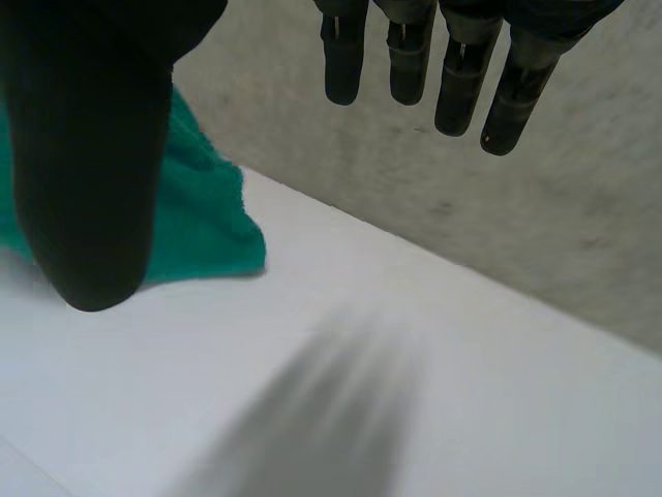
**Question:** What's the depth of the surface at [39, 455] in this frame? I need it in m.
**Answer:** about 0.285 meters

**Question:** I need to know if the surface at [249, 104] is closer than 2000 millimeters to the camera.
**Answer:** yes

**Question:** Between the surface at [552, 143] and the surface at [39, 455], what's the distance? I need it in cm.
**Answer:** about 63.6 centimeters

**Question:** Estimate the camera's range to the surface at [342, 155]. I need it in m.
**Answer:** about 0.662 meters

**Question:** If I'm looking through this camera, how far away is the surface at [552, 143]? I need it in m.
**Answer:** about 0.544 meters

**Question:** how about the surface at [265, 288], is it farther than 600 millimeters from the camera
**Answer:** no

